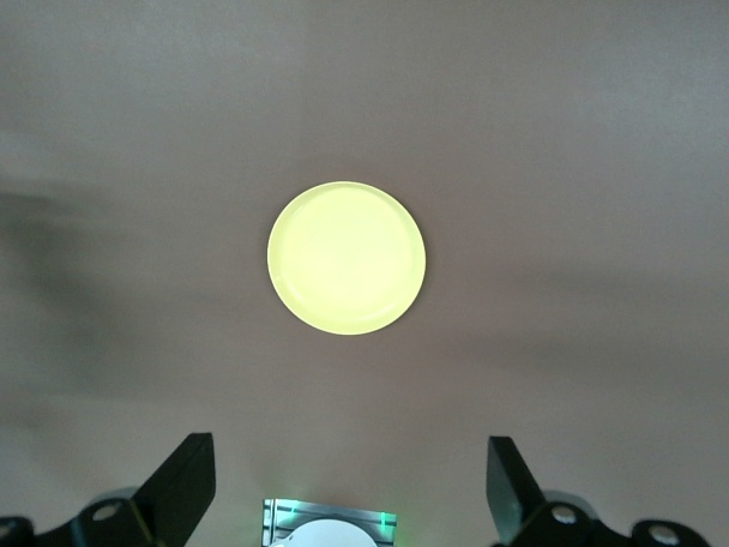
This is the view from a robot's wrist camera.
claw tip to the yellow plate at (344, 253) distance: 40 centimetres
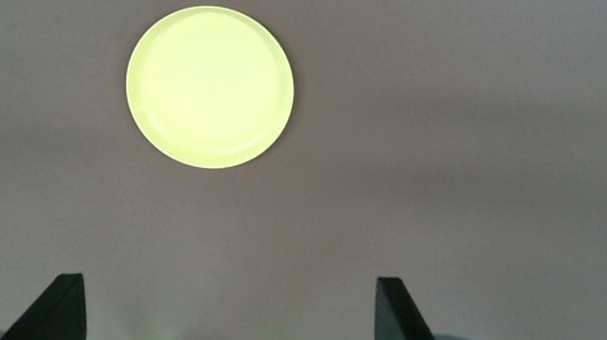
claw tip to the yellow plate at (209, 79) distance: 41 centimetres
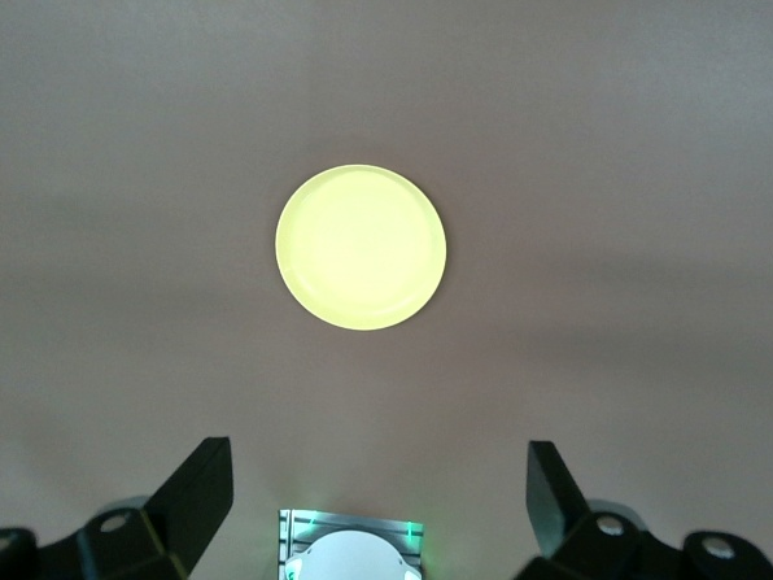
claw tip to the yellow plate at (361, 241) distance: 41 centimetres
